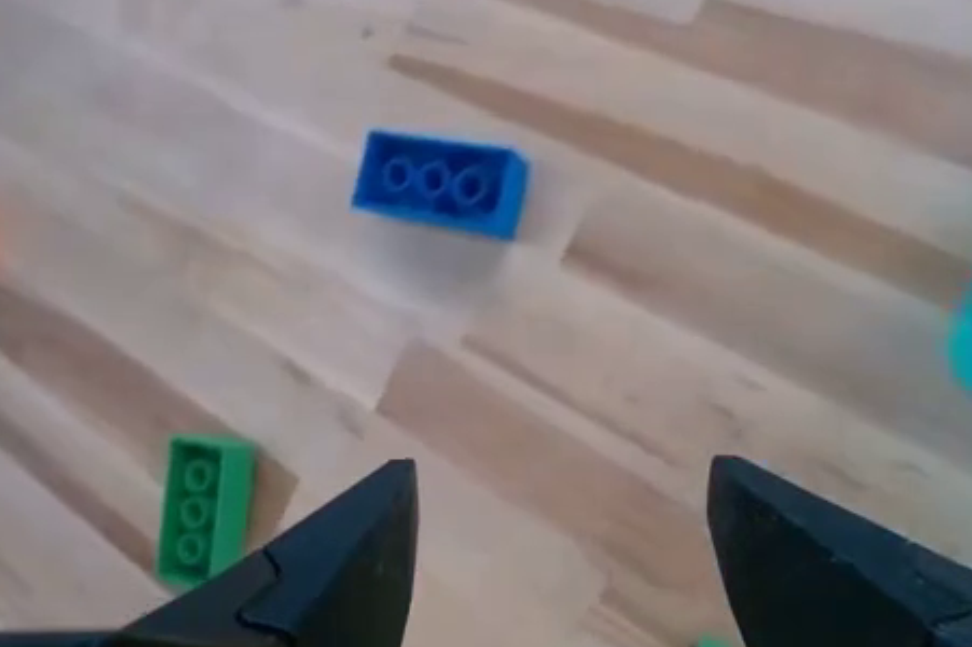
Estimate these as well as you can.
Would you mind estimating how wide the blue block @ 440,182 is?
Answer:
3.3 centimetres
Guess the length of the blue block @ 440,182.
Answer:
6.7 centimetres
